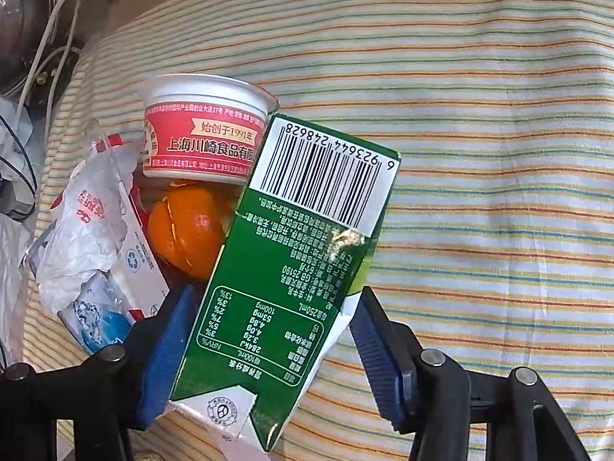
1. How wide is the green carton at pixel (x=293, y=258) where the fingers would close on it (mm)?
45
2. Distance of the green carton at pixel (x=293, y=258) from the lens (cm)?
9.8
